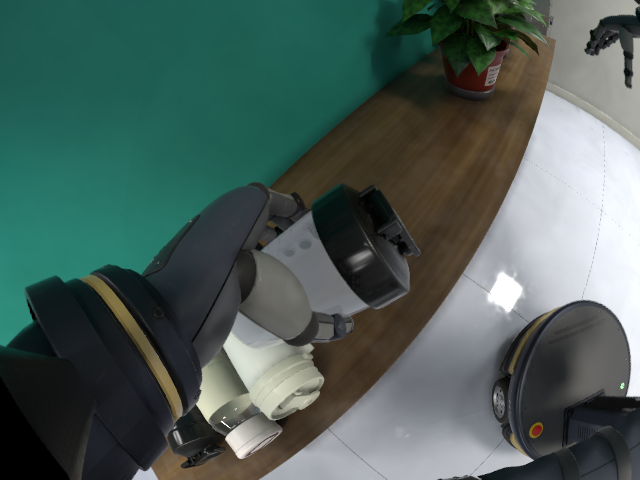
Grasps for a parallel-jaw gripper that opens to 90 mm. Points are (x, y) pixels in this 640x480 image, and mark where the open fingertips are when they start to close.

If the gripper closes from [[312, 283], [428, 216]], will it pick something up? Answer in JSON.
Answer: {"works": true}

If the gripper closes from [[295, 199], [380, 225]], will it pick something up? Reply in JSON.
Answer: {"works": false, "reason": "finger_hits_object"}

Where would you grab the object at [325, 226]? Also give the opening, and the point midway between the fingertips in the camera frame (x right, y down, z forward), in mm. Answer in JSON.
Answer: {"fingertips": [[319, 272], [414, 214]], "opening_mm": 72, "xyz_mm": [30, 2, 156]}

